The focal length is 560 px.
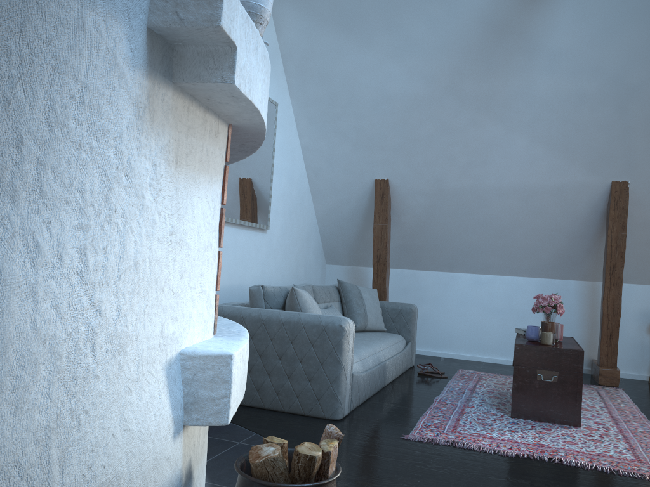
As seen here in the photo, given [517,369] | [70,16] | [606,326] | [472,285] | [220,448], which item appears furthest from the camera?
[472,285]

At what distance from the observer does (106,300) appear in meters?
1.24

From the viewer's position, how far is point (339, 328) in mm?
3386

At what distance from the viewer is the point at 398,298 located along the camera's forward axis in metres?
6.50

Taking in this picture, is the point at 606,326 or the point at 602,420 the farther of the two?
the point at 606,326

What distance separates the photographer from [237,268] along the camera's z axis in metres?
4.74

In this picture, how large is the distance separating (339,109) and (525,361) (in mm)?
2990

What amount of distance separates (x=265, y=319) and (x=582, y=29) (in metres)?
3.35

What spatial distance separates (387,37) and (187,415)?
418cm

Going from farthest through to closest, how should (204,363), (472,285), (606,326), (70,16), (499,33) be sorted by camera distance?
(472,285) > (606,326) > (499,33) > (204,363) > (70,16)

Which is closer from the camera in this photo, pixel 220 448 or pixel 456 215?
pixel 220 448

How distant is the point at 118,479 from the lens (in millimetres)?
1219

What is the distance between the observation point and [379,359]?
4.35 m

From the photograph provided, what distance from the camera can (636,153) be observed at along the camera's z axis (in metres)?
4.90

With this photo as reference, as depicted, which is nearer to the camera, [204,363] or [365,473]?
[204,363]

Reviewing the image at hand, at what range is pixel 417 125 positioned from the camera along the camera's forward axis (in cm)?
536

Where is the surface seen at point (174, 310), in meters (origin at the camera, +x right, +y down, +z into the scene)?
(-0.41, 0.18, 1.55)

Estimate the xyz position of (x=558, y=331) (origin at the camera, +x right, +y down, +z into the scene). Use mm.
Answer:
(1669, 627, 4017)

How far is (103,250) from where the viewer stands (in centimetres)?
124

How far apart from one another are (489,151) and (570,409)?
8.41 ft

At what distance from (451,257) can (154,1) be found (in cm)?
521

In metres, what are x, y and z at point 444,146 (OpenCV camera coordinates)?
(1.14, -0.94, 5.40)

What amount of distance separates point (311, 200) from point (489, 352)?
8.42 feet
